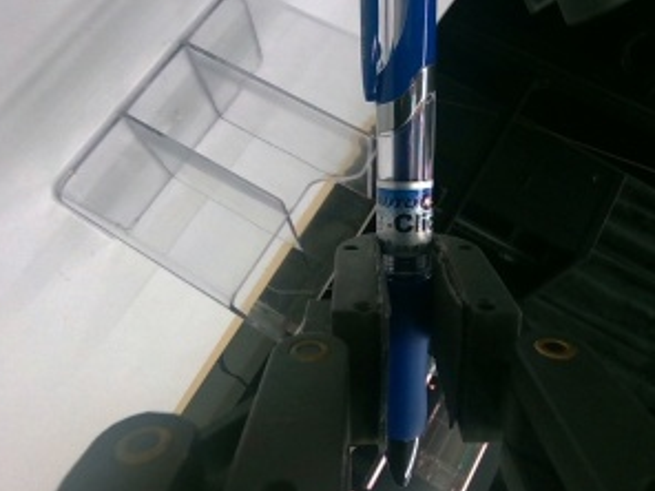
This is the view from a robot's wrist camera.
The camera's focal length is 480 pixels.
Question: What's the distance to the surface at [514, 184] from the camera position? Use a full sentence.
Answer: The range from the camera to the surface at [514, 184] is 52.4 inches.

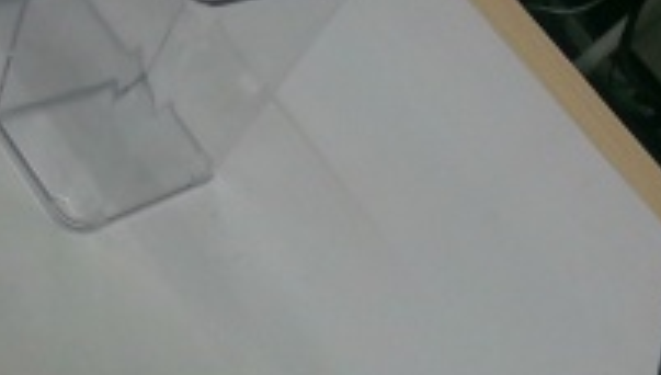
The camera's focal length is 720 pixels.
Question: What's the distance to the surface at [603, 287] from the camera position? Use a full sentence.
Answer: The range from the camera to the surface at [603, 287] is 12.4 inches.

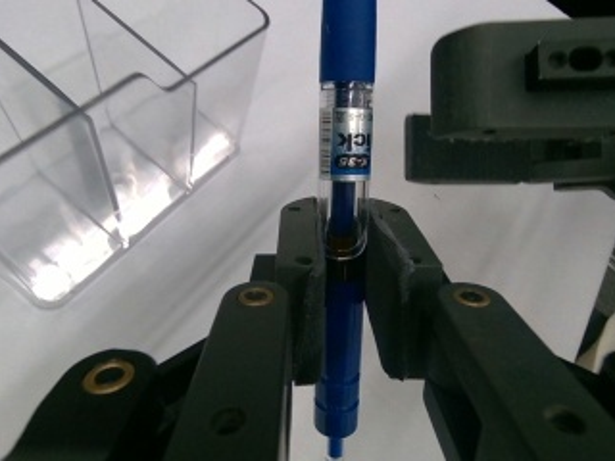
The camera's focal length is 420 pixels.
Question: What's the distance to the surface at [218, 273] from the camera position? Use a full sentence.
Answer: The range from the camera to the surface at [218, 273] is 8.1 inches.

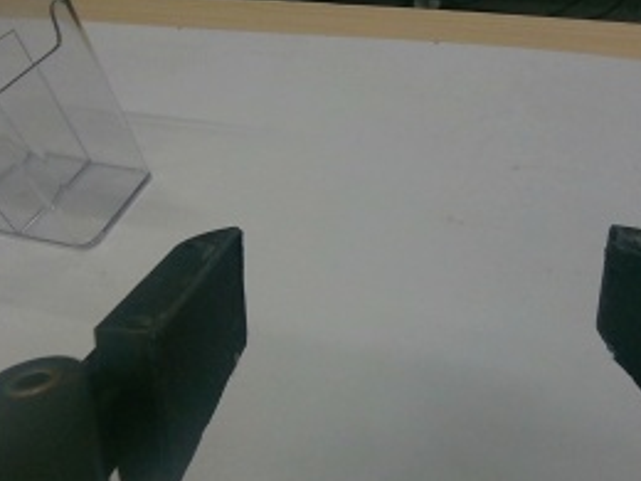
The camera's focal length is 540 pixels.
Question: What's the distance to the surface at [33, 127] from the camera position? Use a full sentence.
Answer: The range from the camera to the surface at [33, 127] is 9.4 inches.

